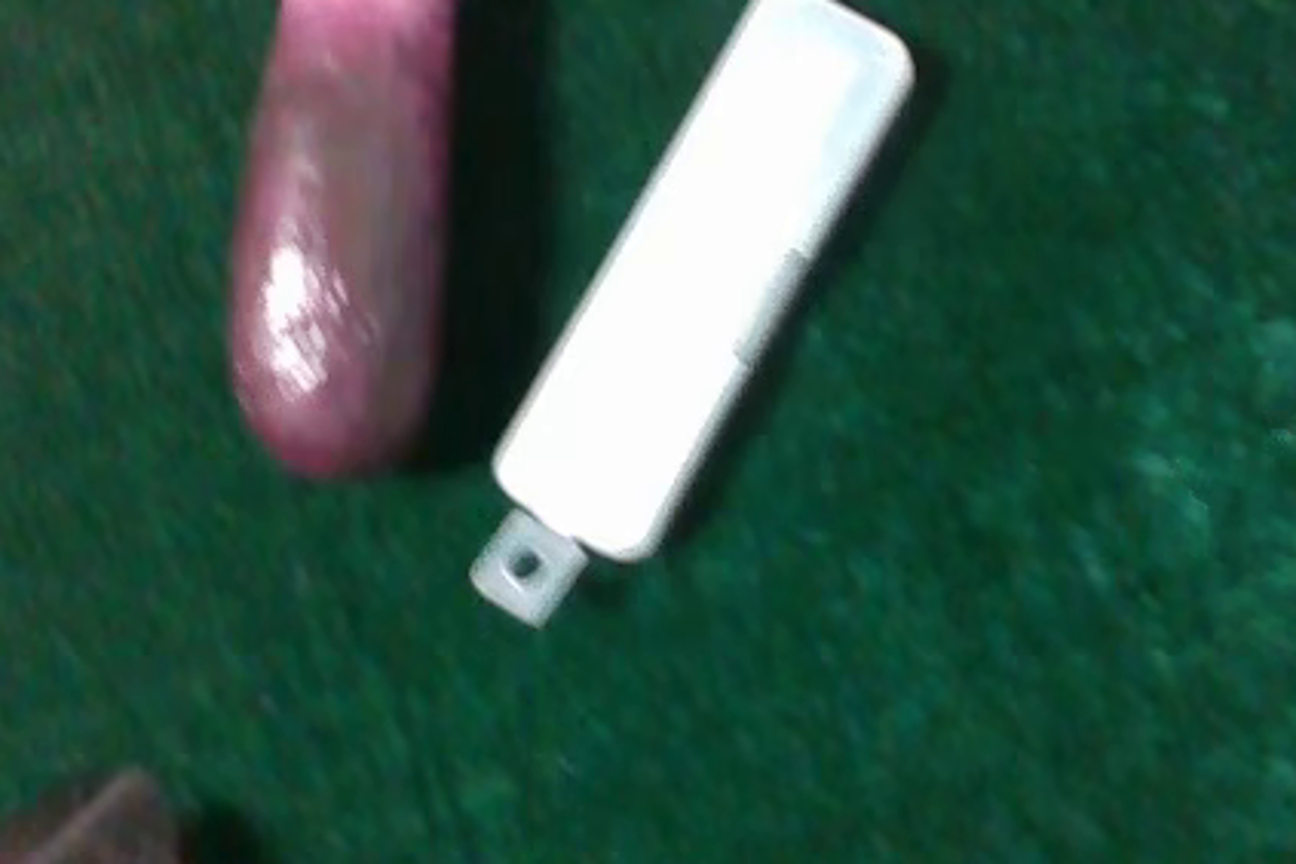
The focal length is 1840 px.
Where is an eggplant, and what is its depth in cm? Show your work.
Position in the image: (341, 197)
Endpoints: (264, 71), (453, 87)
Apparent size = √((453 - 264)² + (87 - 71)²) = 190 px
True size ≈ 3.9 cm
Depth = focal length × true size / apparent size = 1840 × 3.9 / 190 = 37.8 cm
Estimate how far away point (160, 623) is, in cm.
42.1
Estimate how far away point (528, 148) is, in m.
0.419
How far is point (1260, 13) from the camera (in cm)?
39.9
